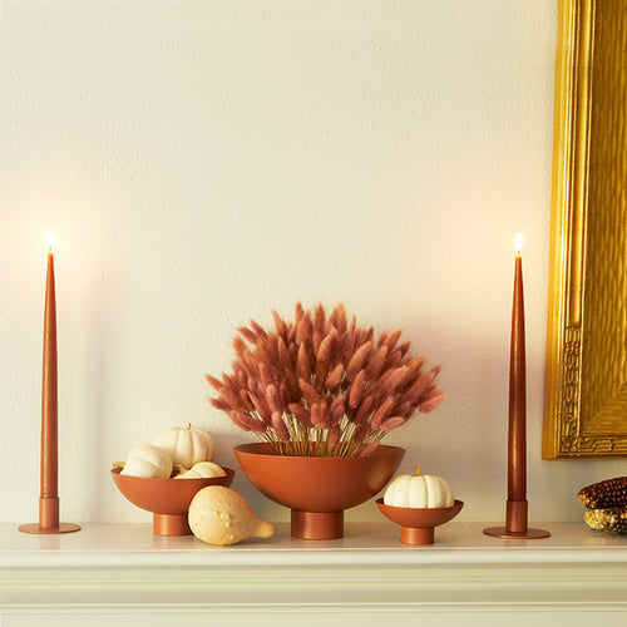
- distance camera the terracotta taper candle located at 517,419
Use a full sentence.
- The distance from the camera to the terracotta taper candle located at 517,419 is 192 centimetres.
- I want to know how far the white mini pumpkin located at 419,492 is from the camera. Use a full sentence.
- From the viewpoint of this photo, the white mini pumpkin located at 419,492 is 182 centimetres away.
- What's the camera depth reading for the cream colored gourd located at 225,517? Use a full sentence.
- The distance between the lens and the cream colored gourd located at 225,517 is 181 centimetres.
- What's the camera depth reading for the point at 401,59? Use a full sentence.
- The point at 401,59 has a depth from the camera of 203 centimetres.
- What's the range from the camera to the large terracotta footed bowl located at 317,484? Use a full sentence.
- Along the camera's viewing axis, the large terracotta footed bowl located at 317,484 is 184 centimetres out.
